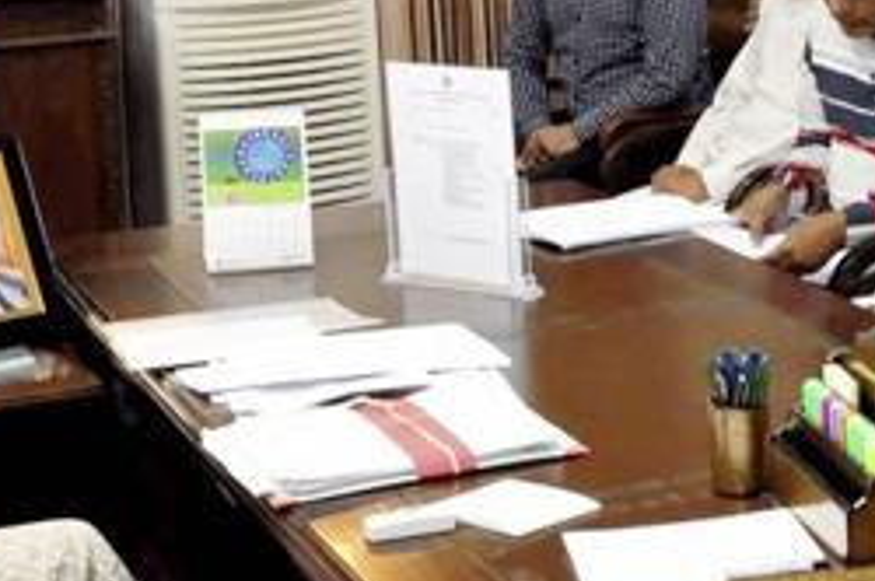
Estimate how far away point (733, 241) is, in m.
3.437
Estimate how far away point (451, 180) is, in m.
3.115
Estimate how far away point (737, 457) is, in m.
2.203
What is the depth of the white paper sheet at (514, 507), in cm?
221.5
